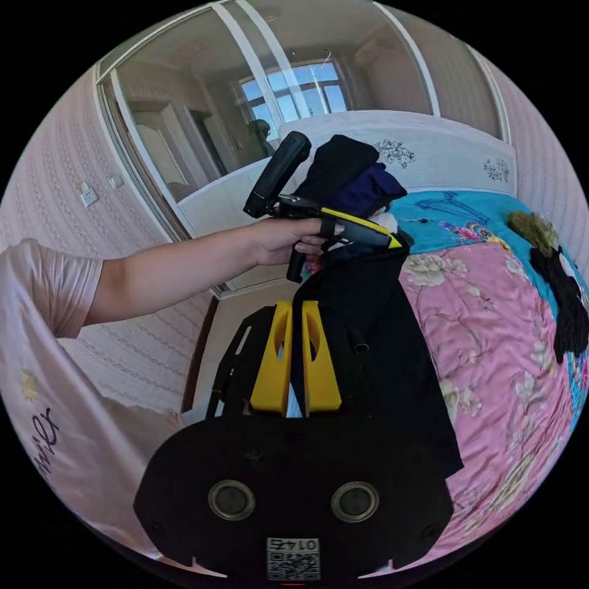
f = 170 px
How far off is the spot at pixel x=157, y=369 from the spot at pixel x=440, y=262?
a: 13.5 inches
b: 101.9 inches
c: 26.5 inches
d: 51.9 inches
d
Check the photo: how much farther is the spot at pixel x=157, y=369 than the spot at pixel x=383, y=437?
a: 53.8 inches
b: 12.4 inches
c: 6.0 inches
d: 25.8 inches
d
Can you tell how far the spot at pixel x=196, y=221 is from the camera?
a: 16.2 inches
b: 34.9 inches
b
Say the depth of the spot at pixel x=175, y=323.
a: 22.1 inches
b: 36.4 inches
b
Tell me how far into the scene the spot at pixel x=213, y=199 sits, measured from the camera.
a: 46.7 inches
b: 31.8 inches
b
I'd like the distance from the camera to the spot at pixel x=217, y=310.
a: 52.2 inches
b: 31.9 inches
a
